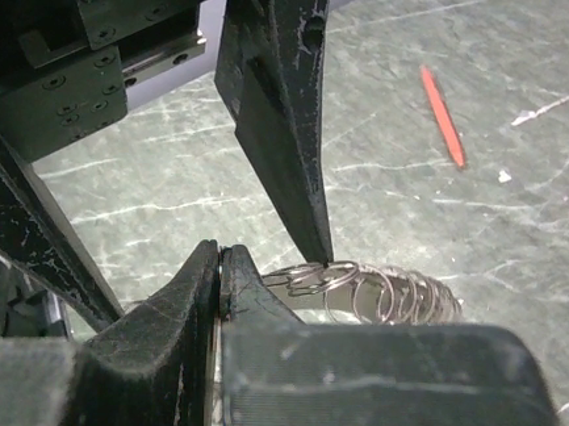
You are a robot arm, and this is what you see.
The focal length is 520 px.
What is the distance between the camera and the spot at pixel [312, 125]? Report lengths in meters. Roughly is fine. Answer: 0.15 m.
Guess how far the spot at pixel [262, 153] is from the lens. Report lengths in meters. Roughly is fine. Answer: 0.17 m.
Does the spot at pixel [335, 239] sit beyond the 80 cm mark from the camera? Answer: No.
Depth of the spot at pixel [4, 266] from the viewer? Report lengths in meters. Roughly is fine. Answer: 0.41 m.
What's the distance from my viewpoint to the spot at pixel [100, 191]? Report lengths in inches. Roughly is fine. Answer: 23 in.
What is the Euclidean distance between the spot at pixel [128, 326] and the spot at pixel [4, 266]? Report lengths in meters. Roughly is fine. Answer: 0.39 m.
